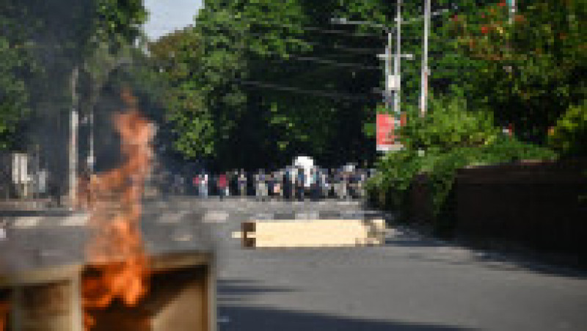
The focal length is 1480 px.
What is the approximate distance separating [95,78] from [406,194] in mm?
36404

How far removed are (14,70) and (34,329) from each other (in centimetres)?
2918

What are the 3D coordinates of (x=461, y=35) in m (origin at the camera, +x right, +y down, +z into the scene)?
(3.42, -2.64, 29.97)

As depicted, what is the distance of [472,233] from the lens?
33.2m

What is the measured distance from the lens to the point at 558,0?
2741 cm

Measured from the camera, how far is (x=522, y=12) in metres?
29.0

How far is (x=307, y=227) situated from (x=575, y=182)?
984 centimetres

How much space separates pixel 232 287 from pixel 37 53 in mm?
4086

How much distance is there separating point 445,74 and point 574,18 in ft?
152

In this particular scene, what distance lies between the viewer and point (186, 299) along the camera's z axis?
563 cm

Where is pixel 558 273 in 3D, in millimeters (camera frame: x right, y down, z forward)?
(4147, 1691, 23156)

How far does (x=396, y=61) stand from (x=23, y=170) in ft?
71.4

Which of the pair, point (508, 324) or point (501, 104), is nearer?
point (508, 324)

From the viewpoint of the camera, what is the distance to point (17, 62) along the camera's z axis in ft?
107

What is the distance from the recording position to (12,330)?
5270 millimetres

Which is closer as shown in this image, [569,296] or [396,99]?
[569,296]

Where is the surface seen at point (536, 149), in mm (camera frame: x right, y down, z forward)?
(5737, -382, 34938)

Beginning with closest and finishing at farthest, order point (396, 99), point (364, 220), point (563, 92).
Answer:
point (563, 92), point (364, 220), point (396, 99)

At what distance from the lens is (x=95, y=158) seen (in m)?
7.72

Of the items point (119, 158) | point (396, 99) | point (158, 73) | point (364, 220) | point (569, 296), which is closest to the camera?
point (119, 158)

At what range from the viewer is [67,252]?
6.52 metres

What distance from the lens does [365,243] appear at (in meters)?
33.8

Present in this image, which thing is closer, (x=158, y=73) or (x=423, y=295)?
(x=158, y=73)
